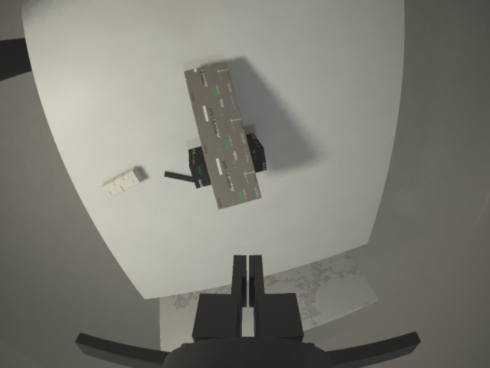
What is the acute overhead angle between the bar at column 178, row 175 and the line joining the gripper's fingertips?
21 degrees
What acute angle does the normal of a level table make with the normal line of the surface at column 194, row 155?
90 degrees
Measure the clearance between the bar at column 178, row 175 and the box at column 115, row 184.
1.6 inches
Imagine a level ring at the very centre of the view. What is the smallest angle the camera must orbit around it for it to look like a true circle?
35 degrees
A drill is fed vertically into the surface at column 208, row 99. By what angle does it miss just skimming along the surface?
61 degrees
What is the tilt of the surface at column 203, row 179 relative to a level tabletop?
0 degrees
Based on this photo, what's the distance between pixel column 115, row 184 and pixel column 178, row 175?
4.5 inches
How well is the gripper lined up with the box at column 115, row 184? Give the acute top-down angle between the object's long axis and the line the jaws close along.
19 degrees
